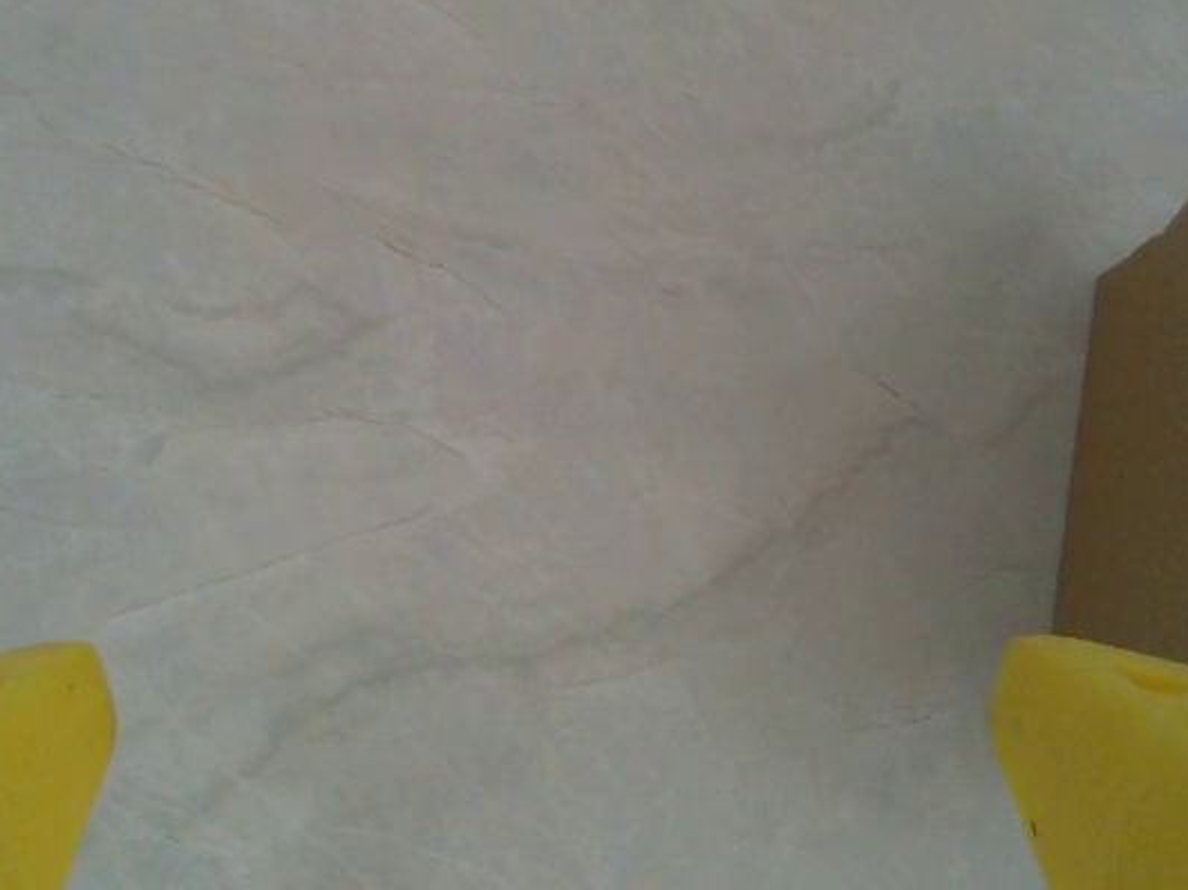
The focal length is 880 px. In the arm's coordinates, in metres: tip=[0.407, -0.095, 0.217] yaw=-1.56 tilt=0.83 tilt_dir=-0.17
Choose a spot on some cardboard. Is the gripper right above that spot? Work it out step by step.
Cardboard: pixel (1164, 578)
Spot straight below the gripper: (428, 685)
Offset right in the image ≈ 0.203 m
Offset up in the image ≈ 0.027 m
Image right, in the arm's axes = (cos(yaw), sin(yaw)) = (cos(-1.56), sin(-1.56)) = (0.011, -1.000)
Image up, in the arm's axes = (-sin(yaw), cos(yaw)) = (1.000, 0.011)
Move = offset right · image right + offset up · image up = 0.203 · (0.011, -1.000) + 0.027 · (1.000, 0.011) = (0.029, -0.203) m
New position = tip + move = (0.407, -0.095) + (0.029, -0.203) = (0.436, -0.298) m
Distance to move = √(0.029² + (-0.203)²) = 0.205 m
Lined up (within 0.02 m)? 0.205 ≥ 0.02, so no
